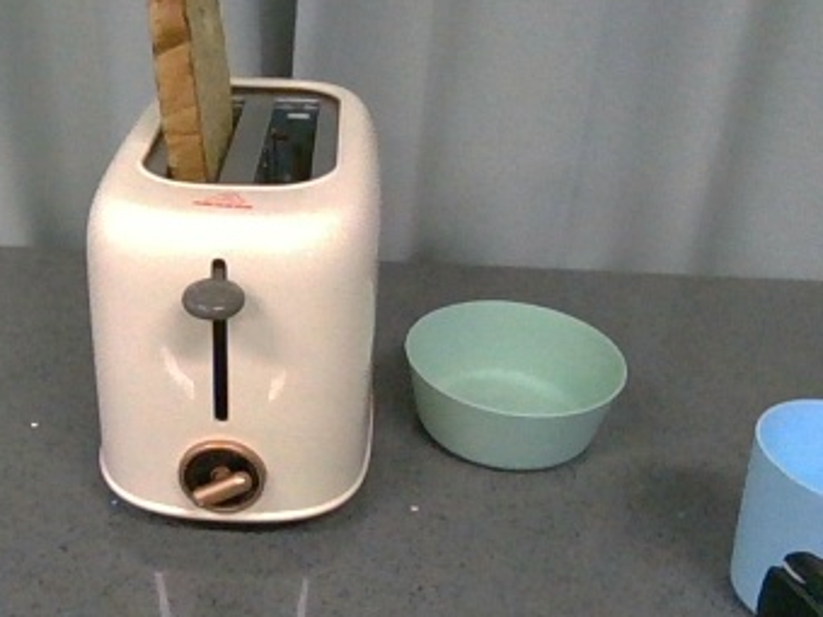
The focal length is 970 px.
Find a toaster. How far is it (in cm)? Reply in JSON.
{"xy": [231, 286], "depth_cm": 37.7}
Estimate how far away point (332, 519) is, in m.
0.482
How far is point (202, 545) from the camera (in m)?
0.462
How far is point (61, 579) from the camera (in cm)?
44.0
